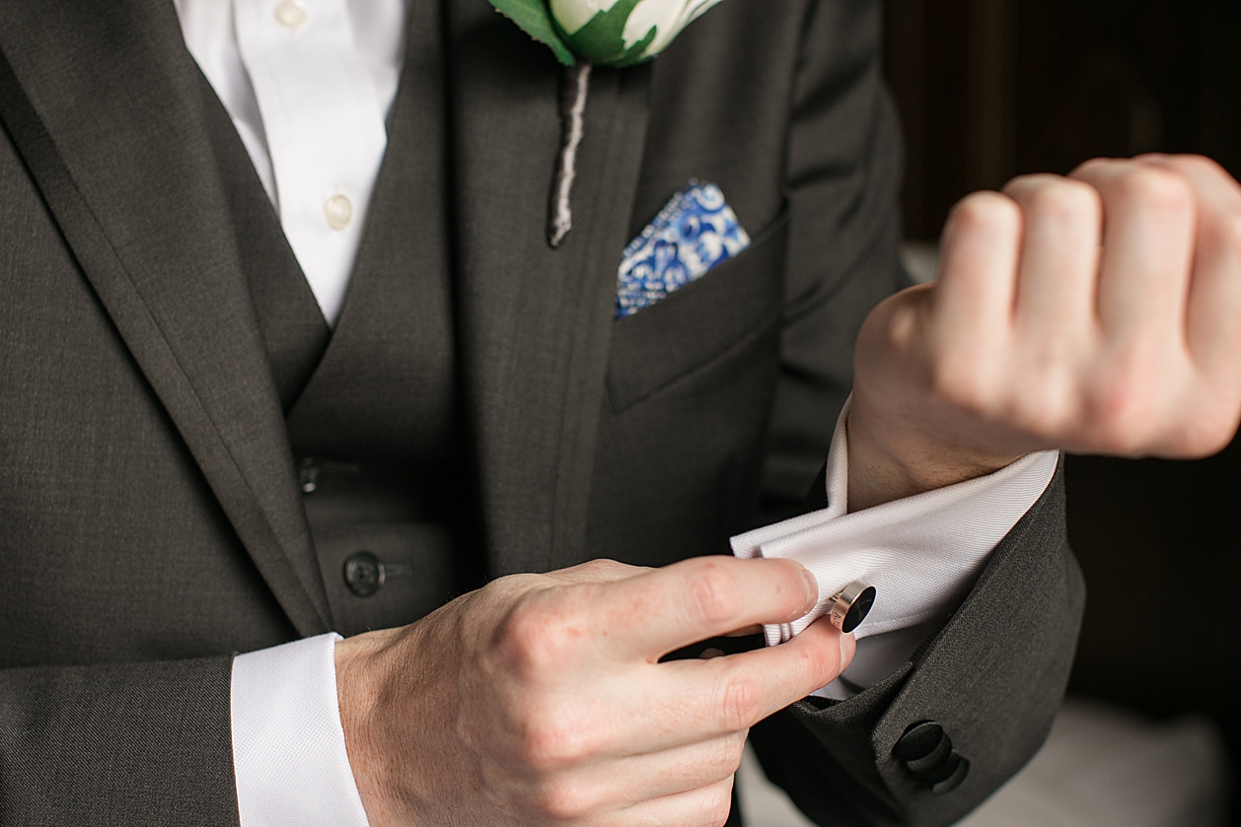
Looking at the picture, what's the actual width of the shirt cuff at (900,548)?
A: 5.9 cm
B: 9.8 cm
B
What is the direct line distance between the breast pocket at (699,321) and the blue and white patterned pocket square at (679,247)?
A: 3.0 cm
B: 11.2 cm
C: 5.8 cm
A
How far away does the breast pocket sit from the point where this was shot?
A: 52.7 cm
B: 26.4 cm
A
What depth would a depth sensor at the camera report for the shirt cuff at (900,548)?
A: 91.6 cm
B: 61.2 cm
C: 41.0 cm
C
